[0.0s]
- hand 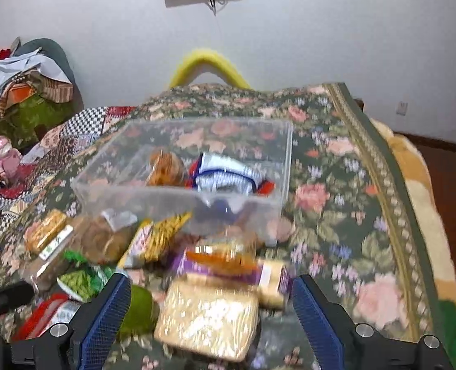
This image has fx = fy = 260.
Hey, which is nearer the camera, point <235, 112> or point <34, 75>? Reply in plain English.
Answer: Comparing point <235, 112> with point <34, 75>, the nearer to the camera is point <235, 112>.
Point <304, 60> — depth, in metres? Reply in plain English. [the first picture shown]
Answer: Along the camera's viewing axis, point <304, 60> is 1.3 m out.
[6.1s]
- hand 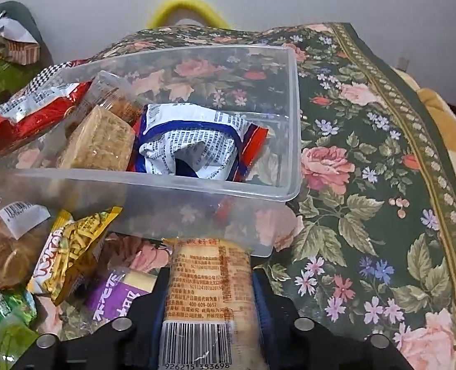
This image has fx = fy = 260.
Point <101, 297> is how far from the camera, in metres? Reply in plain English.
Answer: Looking through the camera, point <101, 297> is about 0.1 m away.
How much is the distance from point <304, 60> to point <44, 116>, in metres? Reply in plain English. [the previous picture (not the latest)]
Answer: The 3D distance between point <304, 60> and point <44, 116> comes to 1.6 m.
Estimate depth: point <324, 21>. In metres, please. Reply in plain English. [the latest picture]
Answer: The distance between the camera and point <324, 21> comes out to 1.1 m.
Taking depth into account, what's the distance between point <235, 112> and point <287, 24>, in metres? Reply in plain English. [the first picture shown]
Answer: The distance of point <235, 112> from point <287, 24> is about 1.0 m.
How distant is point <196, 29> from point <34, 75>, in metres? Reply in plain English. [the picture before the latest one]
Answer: A straight line from point <34, 75> to point <196, 29> would be 1.0 m long.
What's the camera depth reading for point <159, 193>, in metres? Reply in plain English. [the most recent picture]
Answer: The distance between the lens and point <159, 193> is 0.1 m.
